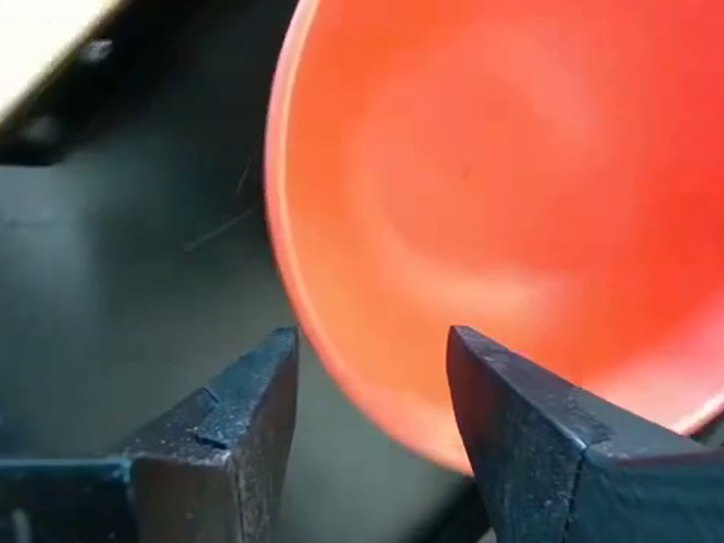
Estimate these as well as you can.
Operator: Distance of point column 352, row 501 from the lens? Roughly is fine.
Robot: 20 centimetres
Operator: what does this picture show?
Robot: it's a close view from a gripper with two dark fingers at the rim of an orange-red bowl on a dark surface.
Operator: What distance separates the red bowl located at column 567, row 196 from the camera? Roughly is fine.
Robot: 18 centimetres
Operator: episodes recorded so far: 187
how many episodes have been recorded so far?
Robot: 187 episodes
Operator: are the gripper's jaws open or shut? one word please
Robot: open
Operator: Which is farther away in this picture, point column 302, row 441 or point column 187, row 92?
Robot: Point column 302, row 441
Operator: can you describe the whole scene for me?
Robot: a shiny orange-red bowl sits on a dark surface, filling much of the upper right of the view. two dark, worn gripper fingers reach in from the bottom, with one of them overlapping the bowl's rim. there's also a pale, dark-edged object poking into the top left corner.
